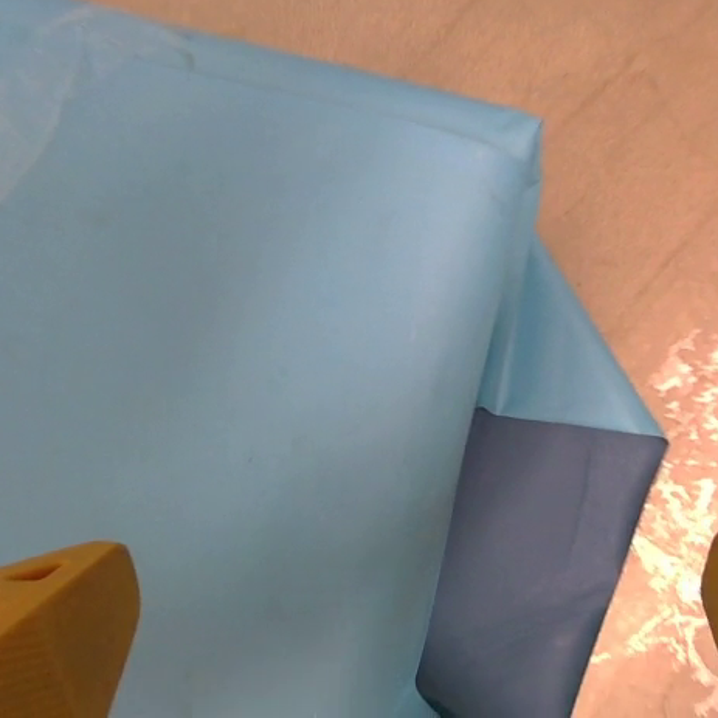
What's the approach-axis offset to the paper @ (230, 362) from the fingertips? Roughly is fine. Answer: about 3 cm
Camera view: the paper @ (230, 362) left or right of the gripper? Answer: left
